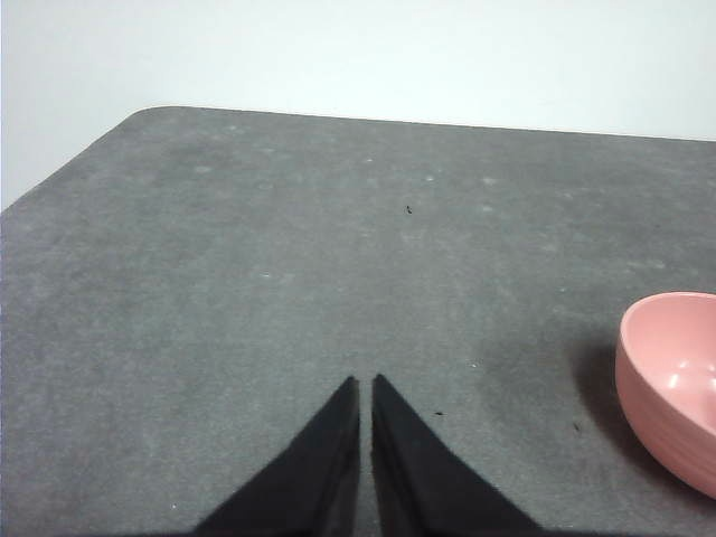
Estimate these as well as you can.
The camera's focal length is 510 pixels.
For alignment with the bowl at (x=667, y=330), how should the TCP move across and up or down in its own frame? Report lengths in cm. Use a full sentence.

In the gripper's frame, pointing the fingers straight at the bowl at (x=667, y=330) calls for a shift of 16.7 centimeters to the right and 6.1 centimeters down.

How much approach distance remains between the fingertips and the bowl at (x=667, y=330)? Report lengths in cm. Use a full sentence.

Measured along the approach axis, the fingertips are short of the bowl at (x=667, y=330) by 15.0 centimeters.

